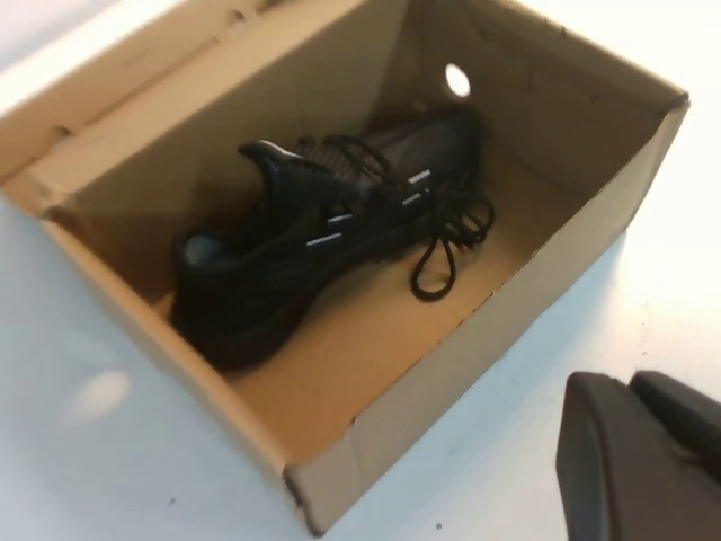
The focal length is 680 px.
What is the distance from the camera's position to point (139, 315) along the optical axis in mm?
343

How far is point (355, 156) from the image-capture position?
458mm

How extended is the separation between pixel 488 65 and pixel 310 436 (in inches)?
11.27

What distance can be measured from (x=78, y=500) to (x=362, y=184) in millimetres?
264

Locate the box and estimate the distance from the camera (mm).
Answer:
(372, 407), 304 mm

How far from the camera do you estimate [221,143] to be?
1.444 feet

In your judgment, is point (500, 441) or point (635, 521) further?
point (500, 441)

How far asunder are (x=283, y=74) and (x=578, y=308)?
252 millimetres

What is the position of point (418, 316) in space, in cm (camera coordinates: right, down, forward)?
(4.2, 2.1, 46.5)

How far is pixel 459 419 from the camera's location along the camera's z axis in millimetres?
431

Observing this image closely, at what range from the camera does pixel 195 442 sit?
0.44 m

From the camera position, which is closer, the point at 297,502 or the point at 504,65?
the point at 297,502

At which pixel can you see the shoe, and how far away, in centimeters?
(317,241), 42.6 centimeters

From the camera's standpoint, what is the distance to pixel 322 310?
0.47 meters

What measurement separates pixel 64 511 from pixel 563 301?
348mm

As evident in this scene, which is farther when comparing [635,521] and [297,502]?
[297,502]

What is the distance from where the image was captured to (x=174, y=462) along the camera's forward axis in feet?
1.41

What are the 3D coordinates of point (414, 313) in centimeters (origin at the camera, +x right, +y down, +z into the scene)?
(3.9, 1.9, 46.7)

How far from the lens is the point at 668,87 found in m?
0.39
